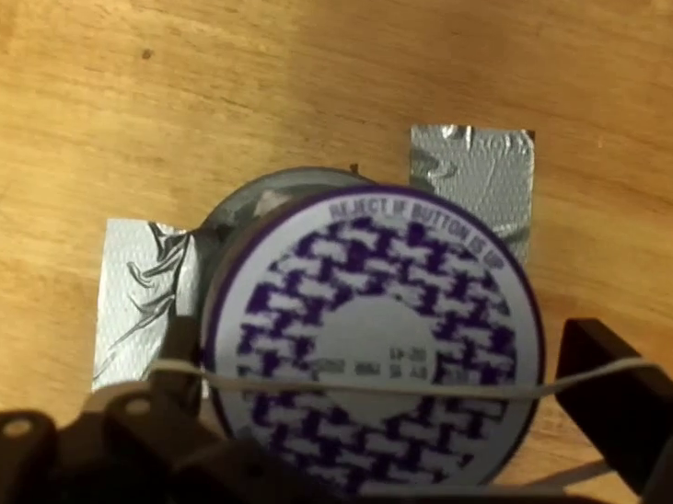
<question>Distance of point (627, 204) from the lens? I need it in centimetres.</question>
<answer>The depth is 27.9 cm.</answer>
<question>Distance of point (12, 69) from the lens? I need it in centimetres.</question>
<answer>The depth is 25.0 cm.</answer>
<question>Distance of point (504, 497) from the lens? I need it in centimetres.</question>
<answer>The depth is 9.9 cm.</answer>
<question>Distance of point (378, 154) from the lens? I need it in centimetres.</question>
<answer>The depth is 26.7 cm.</answer>
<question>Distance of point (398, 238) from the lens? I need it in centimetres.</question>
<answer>The depth is 13.5 cm.</answer>
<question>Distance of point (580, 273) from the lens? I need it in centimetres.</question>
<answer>The depth is 27.7 cm.</answer>
